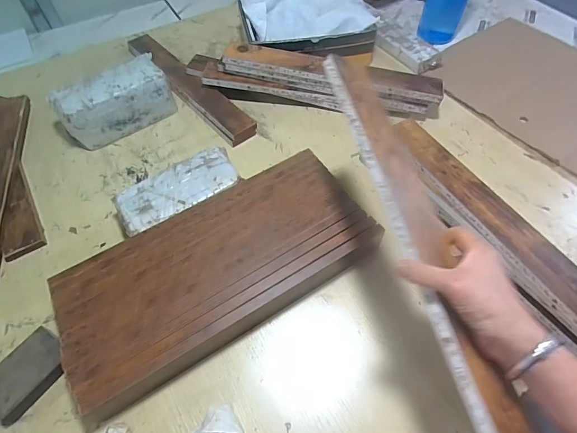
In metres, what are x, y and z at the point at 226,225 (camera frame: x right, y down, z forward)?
(-0.098, 0.015, 0.556)

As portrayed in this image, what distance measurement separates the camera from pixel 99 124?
2.284 feet

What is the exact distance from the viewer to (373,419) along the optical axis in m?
0.45

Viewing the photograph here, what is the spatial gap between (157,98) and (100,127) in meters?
0.13

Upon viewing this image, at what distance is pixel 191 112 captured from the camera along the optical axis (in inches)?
31.08

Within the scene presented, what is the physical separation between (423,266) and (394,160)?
0.14 m

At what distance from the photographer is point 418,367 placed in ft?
1.61

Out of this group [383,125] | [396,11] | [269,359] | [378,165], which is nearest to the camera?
[378,165]

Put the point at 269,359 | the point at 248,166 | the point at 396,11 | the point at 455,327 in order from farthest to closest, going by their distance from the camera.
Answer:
the point at 396,11 > the point at 248,166 > the point at 269,359 > the point at 455,327

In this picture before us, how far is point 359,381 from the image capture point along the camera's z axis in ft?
1.57

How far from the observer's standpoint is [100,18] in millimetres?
1066

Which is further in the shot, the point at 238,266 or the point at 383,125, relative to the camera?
the point at 238,266

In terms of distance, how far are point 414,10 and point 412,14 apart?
27mm

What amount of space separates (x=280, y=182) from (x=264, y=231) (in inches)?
3.99

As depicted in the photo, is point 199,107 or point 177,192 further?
point 199,107

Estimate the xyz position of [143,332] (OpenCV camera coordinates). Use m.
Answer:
(-0.189, 0.151, 0.457)

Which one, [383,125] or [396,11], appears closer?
[383,125]

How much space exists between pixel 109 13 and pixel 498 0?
4.022ft

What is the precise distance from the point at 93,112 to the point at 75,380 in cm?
48.1

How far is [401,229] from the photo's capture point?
0.36 metres

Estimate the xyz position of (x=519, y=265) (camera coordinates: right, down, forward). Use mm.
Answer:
(314, 66, 479)

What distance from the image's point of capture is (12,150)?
0.69 m

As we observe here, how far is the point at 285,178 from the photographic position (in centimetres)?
60.8
